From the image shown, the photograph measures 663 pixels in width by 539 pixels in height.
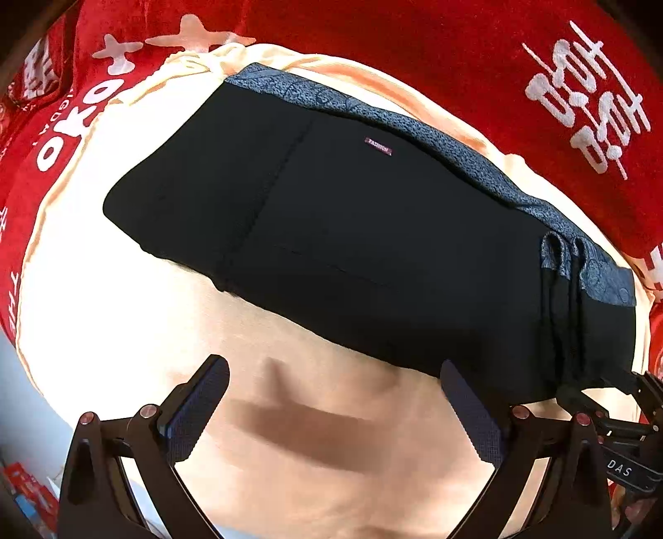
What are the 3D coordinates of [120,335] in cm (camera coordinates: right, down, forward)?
(-16.1, 4.0, 14.2)

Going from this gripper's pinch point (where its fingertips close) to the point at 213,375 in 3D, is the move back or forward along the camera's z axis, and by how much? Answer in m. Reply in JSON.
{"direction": "back", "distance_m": 0.035}

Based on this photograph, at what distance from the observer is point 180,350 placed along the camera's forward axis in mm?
147

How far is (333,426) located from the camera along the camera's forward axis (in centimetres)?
15.5

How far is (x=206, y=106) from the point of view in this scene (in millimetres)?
175

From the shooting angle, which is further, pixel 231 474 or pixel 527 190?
pixel 527 190

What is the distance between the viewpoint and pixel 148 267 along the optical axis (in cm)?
15.2

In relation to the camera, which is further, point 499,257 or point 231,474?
point 499,257

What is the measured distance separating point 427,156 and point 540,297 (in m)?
0.17

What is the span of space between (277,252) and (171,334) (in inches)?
3.69

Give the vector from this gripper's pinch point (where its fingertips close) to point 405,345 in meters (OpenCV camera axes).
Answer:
(0.051, 0.008, 0.037)

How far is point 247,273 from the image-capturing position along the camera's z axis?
0.523 ft

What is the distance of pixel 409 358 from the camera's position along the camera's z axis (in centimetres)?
16.6

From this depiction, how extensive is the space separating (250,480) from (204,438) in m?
0.05

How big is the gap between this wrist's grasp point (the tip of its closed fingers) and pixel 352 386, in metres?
0.05

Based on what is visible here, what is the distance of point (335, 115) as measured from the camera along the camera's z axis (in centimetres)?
19.1

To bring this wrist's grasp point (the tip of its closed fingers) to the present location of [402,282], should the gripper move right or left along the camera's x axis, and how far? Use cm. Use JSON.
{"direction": "right", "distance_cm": 5.0}

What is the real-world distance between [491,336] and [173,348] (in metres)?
0.24

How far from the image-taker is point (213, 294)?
0.16m

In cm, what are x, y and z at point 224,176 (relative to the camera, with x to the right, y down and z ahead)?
(-8.1, -8.0, 16.9)

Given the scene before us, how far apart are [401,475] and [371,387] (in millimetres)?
87

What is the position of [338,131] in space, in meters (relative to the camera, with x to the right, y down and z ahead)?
(0.005, -0.126, 0.187)

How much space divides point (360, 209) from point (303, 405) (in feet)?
0.46

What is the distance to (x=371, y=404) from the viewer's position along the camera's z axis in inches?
6.41
